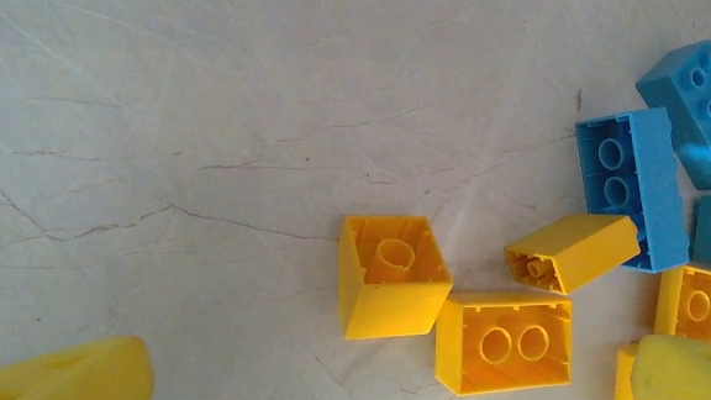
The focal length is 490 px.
If a line-scan sensor read this frame column by column starting from the left edge, which would it capture first, the tipped yellow brick at <393, 275> or the upturned yellow brick at <506, 343>?
A) the tipped yellow brick
B) the upturned yellow brick
-> A) the tipped yellow brick
Scanning the photo from the right edge inward, does the upturned yellow brick at <506, 343> show up earlier than the tipped yellow brick at <393, 275>?
A) no
B) yes
-> B) yes
